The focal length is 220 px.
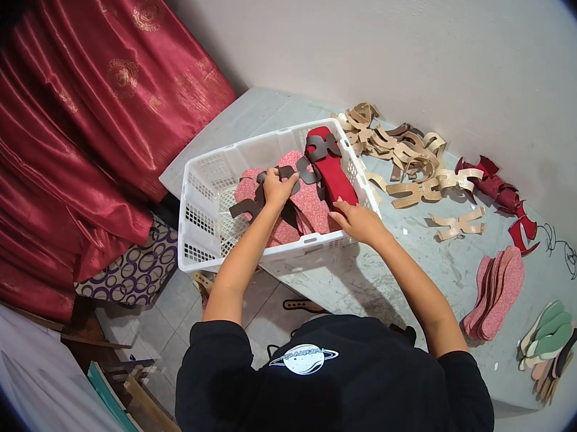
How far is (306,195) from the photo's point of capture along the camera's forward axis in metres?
0.539

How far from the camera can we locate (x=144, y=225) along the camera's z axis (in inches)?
36.09

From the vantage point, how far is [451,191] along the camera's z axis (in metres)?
0.583

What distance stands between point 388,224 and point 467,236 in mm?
271

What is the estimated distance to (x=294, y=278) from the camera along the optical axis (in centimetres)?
57.6

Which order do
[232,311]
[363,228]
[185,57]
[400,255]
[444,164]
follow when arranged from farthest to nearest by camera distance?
1. [185,57]
2. [444,164]
3. [363,228]
4. [400,255]
5. [232,311]

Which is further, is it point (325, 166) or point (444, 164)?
point (444, 164)

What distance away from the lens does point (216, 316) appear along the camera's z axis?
28.8 centimetres

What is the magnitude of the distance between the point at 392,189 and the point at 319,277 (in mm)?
338

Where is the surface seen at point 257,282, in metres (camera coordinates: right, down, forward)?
(-0.201, 0.425, 1.377)

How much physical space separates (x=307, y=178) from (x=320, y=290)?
0.943 ft

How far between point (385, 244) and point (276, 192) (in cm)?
24.5

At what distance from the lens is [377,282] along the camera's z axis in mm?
531

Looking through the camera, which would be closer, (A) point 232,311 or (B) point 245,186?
(A) point 232,311

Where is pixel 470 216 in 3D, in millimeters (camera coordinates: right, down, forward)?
(570, 0, 524)

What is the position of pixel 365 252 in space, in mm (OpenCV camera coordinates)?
(207, 98, 571)

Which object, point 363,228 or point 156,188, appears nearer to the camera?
point 363,228

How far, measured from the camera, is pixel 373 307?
50.5 centimetres

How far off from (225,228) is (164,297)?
120.4cm

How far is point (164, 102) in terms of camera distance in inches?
32.60

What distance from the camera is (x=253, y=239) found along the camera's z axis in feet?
1.334

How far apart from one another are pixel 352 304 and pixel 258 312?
2.963ft

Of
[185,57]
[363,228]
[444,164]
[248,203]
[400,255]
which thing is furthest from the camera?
[185,57]
